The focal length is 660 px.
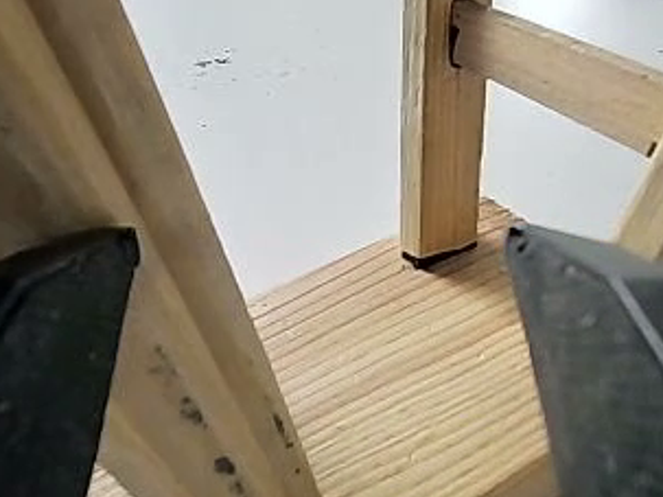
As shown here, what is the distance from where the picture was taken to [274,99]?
0.46 meters

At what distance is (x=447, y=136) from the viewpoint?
0.24m

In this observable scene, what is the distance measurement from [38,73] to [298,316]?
0.612 ft

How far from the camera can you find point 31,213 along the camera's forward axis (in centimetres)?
9.3

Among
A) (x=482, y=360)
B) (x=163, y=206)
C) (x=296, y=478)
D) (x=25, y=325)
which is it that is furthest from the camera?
(x=482, y=360)

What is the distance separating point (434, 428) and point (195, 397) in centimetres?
11.1

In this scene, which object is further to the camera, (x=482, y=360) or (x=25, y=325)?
(x=482, y=360)

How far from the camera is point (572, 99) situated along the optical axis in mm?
179

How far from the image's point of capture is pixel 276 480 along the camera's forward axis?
159mm

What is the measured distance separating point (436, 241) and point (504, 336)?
48 mm

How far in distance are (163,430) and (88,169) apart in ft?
0.19

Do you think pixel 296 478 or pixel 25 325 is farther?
pixel 296 478

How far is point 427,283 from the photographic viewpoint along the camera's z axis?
0.27m

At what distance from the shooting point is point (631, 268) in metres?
0.08

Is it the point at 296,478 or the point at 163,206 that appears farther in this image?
the point at 296,478

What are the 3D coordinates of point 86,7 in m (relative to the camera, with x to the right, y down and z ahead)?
(-0.031, -0.031, 0.084)

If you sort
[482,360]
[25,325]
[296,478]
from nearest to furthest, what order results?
[25,325]
[296,478]
[482,360]

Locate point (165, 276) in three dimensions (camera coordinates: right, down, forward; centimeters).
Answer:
(-2.7, 0.5, 11.0)

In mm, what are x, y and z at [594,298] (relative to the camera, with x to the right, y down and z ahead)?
(30, 6, 76)

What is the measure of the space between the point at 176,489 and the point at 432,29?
0.506 feet

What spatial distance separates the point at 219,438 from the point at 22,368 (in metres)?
0.07

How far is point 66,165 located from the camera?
0.09 metres

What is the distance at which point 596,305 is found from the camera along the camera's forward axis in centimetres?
7.5
